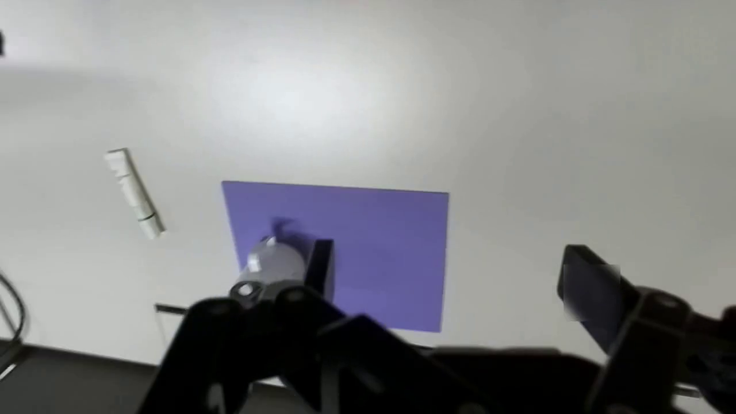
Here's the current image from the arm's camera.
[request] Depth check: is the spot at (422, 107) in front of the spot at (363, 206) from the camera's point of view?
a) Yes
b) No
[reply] a)
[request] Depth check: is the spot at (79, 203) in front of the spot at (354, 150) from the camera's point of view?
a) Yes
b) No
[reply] b)
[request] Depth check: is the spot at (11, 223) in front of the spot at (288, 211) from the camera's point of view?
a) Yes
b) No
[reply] b)
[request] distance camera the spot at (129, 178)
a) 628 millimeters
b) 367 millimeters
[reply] a)
